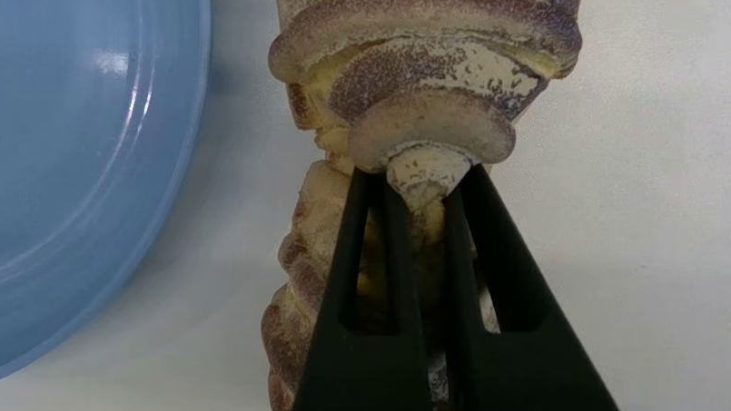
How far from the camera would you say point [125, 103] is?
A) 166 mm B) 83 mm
A
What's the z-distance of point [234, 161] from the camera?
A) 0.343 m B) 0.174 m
B
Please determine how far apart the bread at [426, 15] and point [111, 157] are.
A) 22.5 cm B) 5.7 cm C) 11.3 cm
C
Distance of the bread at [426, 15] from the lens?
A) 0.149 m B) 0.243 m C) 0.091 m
C
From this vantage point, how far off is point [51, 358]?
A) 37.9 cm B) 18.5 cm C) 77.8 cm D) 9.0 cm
B
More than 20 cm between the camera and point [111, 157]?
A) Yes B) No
B
